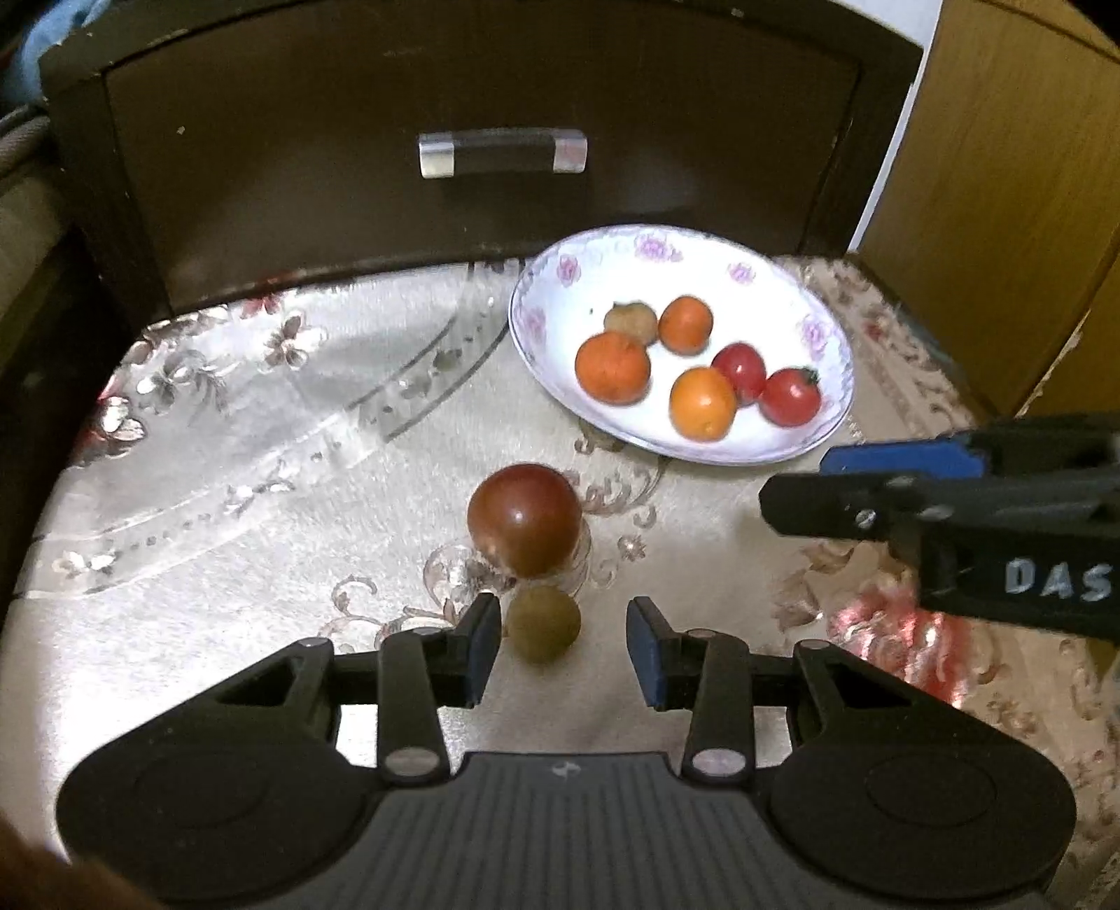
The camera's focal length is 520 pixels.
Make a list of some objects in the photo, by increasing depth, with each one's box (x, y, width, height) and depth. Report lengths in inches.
- brown round fruit: [505, 584, 77, 80], 7.0 in
- brown round fruit: [467, 463, 115, 115], 7.1 in
- orange fruit: [670, 367, 68, 75], 8.8 in
- dark red tomato: [759, 368, 62, 59], 8.8 in
- orange fruit: [575, 330, 76, 75], 9.0 in
- dark red tomato: [711, 342, 55, 63], 9.4 in
- orange fruit: [659, 295, 54, 61], 10.1 in
- brown round fruit: [603, 301, 56, 45], 10.2 in
- white floral plate: [509, 225, 345, 240], 11.0 in

